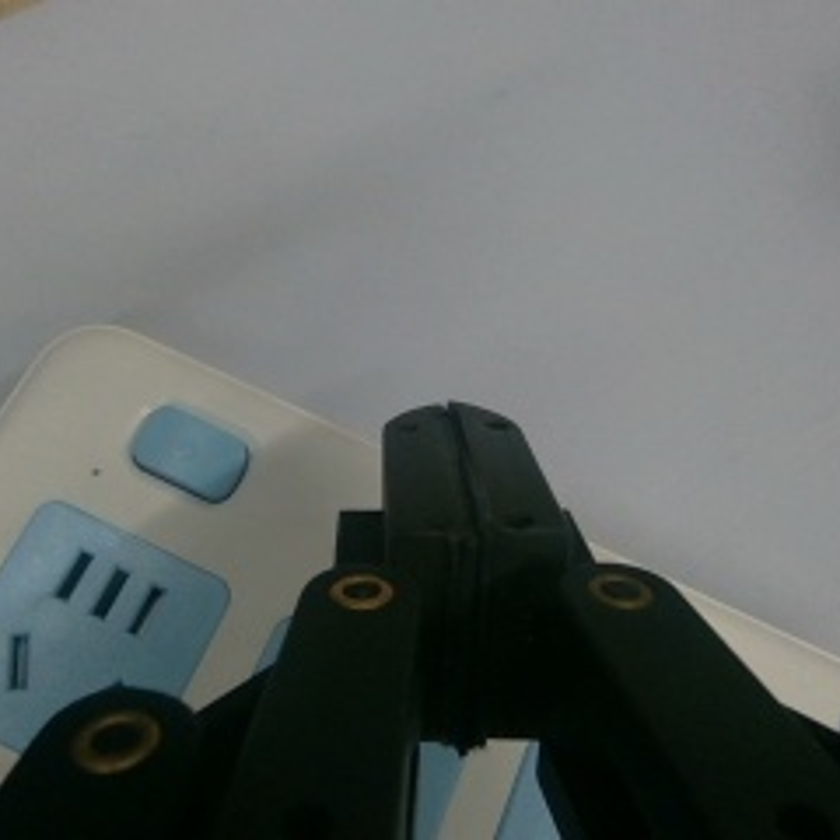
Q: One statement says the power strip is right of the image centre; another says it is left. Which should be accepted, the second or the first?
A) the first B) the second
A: B
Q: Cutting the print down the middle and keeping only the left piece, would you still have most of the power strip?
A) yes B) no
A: A
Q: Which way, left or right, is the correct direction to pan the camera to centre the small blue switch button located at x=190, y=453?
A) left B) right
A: A
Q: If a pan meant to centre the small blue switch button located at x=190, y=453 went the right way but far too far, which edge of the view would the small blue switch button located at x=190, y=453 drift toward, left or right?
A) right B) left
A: A
